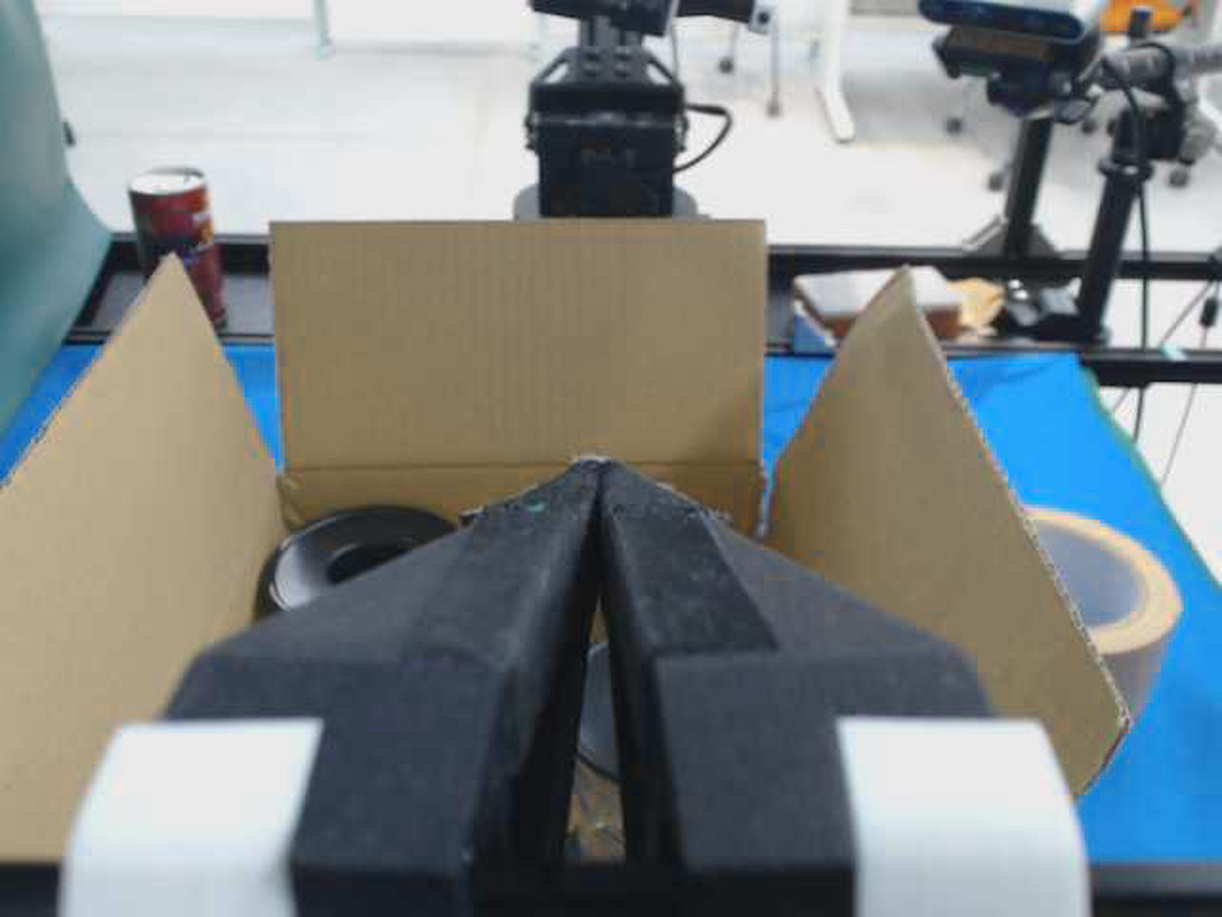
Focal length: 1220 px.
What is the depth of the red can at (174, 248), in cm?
69.9
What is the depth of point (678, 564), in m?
0.104
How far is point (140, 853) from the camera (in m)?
0.063
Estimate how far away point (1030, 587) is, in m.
0.291
